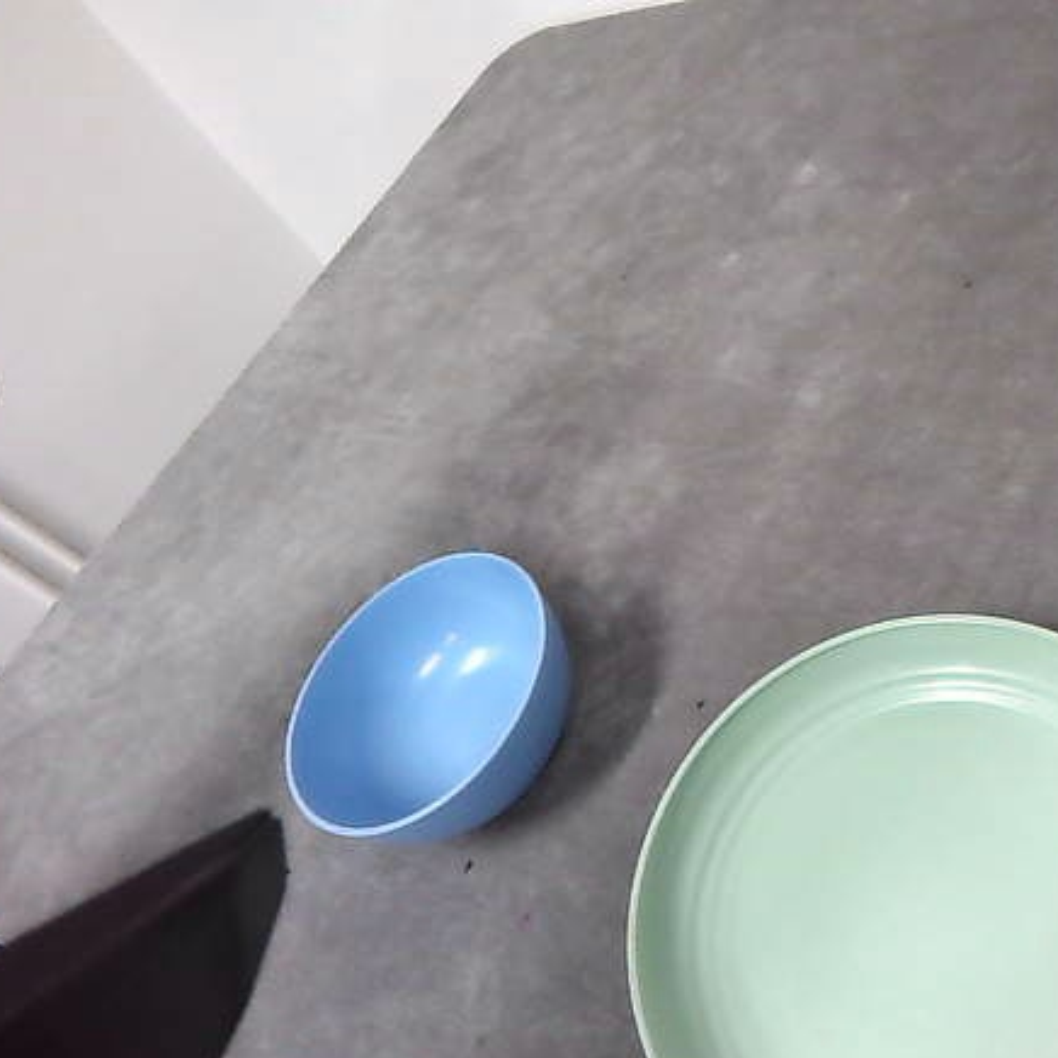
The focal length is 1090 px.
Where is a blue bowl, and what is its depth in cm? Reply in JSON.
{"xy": [430, 709], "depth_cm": 52.0}
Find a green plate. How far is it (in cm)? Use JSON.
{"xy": [872, 976], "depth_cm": 35.6}
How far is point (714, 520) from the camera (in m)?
0.516
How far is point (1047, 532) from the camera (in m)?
0.425
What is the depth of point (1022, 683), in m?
0.379
